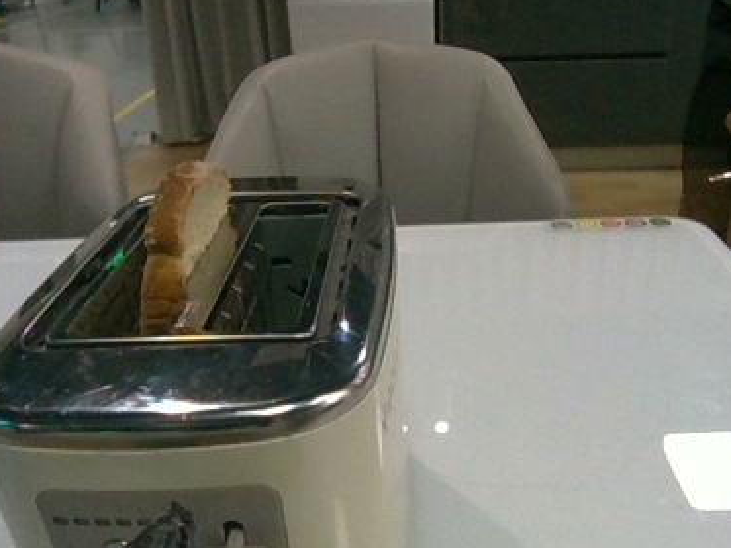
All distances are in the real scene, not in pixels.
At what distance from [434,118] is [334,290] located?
0.766 m

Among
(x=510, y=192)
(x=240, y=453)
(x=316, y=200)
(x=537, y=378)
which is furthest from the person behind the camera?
(x=510, y=192)

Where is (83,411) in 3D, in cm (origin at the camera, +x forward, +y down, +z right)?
(25.5, 4.5, -9.1)

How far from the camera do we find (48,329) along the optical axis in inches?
11.99

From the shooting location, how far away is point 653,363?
23.92 inches

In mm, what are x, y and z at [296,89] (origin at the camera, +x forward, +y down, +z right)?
(1051, -240, -88)

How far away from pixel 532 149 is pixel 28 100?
658 millimetres

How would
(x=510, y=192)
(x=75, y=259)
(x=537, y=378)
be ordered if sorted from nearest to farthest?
1. (x=75, y=259)
2. (x=537, y=378)
3. (x=510, y=192)

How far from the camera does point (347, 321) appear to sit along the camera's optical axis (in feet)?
0.979

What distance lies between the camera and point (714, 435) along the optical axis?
52.0cm

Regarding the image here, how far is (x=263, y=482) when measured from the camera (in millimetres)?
257

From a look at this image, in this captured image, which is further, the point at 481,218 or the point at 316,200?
the point at 481,218

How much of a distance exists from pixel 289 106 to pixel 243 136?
80 mm

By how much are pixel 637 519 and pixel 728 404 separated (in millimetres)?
154

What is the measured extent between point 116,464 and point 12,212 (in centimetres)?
94.3

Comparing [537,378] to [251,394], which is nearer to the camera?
[251,394]

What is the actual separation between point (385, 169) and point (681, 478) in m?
0.675

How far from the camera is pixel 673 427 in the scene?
530mm

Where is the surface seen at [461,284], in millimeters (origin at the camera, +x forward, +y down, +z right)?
(749, 11, 93)

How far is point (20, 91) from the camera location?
1074 mm

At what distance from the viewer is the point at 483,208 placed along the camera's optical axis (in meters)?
1.033

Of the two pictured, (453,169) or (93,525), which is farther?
(453,169)

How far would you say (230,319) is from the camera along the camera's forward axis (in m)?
0.348
